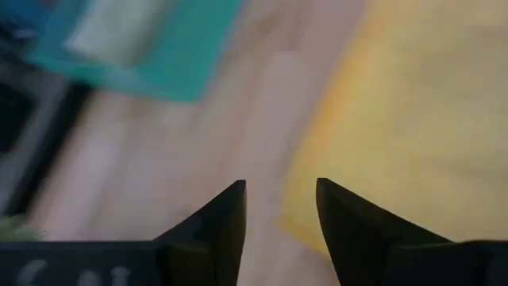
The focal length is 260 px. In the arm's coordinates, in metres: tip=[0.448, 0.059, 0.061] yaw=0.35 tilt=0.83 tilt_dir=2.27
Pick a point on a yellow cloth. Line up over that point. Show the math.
Yellow cloth: at (406, 139)
Going straight down, the gripper lands at: (308, 213)
Error right in the image ≈ 0.064 m
Error up in the image ≈ 0.038 m
Image right, in the arm's axes = (cos(yaw), sin(yaw)) = (cos(0.35), sin(0.35)) = (0.939, 0.343)
Image up, in the arm's axes = (-sin(yaw), cos(yaw)) = (-0.343, 0.939)
Move = error right × image right + error up × image up = 0.064 × (0.939, 0.343) + 0.038 × (-0.343, 0.939) = (0.047, 0.058) m
New position = tip + move = (0.448, 0.059) + (0.047, 0.058) = (0.495, 0.117) m
Distance to move = √(0.047² + 0.058²) = 0.075 m
Lined up to begin with (within 0.02 m)? 0.075 ≥ 0.02, so no
